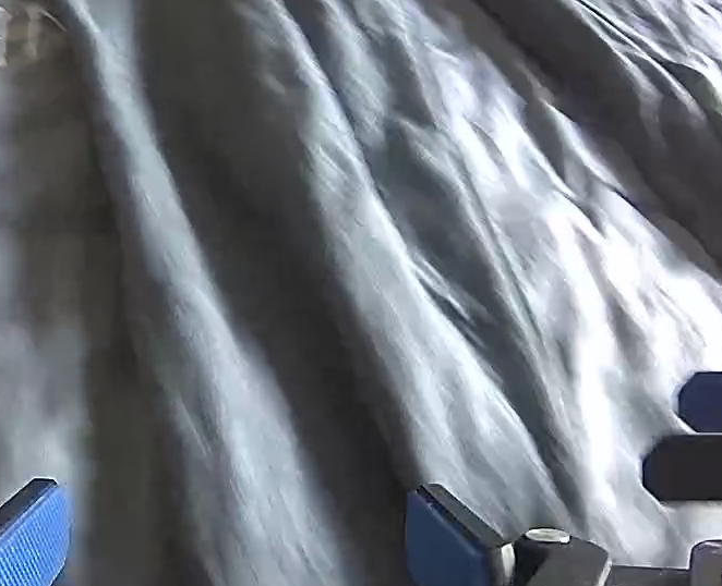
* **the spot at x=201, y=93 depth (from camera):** 29 cm.
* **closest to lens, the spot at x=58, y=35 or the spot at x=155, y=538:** The spot at x=155, y=538.
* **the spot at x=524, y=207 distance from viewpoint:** 32 cm.
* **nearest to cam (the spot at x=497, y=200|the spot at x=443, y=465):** The spot at x=443, y=465.
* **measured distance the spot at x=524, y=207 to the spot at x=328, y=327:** 11 cm.
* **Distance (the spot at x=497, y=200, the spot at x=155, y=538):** 19 cm.
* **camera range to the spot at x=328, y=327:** 25 cm.
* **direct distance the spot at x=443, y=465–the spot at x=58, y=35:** 22 cm.
